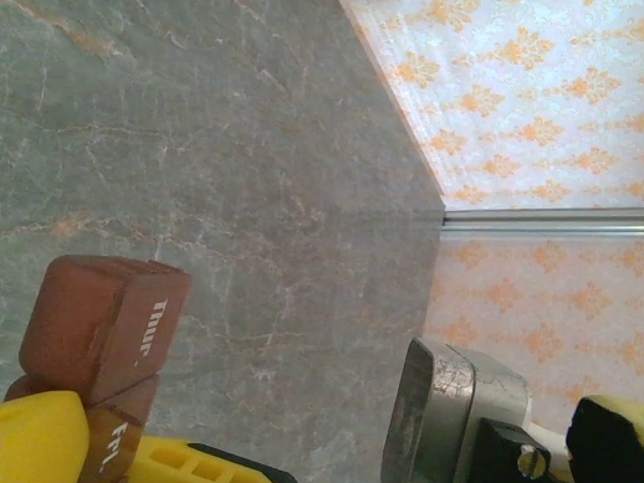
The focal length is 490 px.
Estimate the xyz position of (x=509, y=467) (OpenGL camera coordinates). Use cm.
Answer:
(3.5, -4.2, -9.0)

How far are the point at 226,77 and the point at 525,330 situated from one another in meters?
0.601

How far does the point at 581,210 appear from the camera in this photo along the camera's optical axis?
2.498ft

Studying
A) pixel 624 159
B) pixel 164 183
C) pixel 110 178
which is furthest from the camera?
pixel 624 159

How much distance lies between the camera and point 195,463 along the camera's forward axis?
0.145 metres

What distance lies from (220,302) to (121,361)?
0.252m

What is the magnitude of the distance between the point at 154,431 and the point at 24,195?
0.534 ft

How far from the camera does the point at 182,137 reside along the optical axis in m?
0.322

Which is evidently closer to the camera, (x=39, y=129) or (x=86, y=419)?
(x=86, y=419)

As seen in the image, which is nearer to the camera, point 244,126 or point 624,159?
point 244,126

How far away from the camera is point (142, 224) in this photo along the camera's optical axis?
297mm

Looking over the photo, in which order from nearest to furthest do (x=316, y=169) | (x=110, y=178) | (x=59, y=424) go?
(x=59, y=424)
(x=110, y=178)
(x=316, y=169)

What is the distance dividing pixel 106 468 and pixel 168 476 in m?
0.025

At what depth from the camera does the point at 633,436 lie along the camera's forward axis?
0.080m

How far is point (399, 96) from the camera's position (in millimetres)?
632

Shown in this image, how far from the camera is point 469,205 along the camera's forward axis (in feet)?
2.763

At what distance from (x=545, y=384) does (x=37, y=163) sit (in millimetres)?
696

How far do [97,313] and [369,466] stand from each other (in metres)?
0.554

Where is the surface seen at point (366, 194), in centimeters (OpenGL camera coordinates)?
(5.0, 5.4, -55.8)

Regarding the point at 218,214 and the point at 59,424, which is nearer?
the point at 59,424

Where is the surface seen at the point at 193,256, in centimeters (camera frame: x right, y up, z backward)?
(-8.7, -1.0, -33.2)

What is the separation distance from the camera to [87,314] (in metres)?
0.097

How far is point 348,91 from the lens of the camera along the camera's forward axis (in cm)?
51.9
